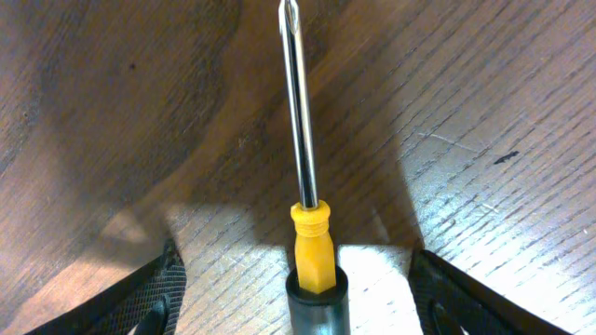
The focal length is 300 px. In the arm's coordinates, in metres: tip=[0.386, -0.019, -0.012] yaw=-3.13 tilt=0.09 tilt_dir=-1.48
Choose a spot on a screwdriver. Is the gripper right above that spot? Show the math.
Screwdriver: pixel (311, 210)
Going straight down, the gripper lands at: (294, 276)
Error right in the image ≈ 0.004 m
Error up in the image ≈ 0.028 m
Image right, in the arm's axes = (cos(yaw), sin(yaw)) = (cos(-3.13), sin(-3.13)) = (-1.000, -0.012)
Image up, in the arm's axes = (-sin(yaw), cos(yaw)) = (0.012, -1.000)
Move = error right × image right + error up × image up = 0.004 × (-1.000, -0.012) + 0.028 × (0.012, -1.000) = (-0.004, -0.028) m
Target = tip + move = (0.386, -0.019) + (-0.004, -0.028) = (0.382, -0.047) m
Length of the move = √((-0.004)² + (-0.028)²) = 0.028 m
Lined up (within 0.02 m)? 0.028 ≥ 0.02, so no
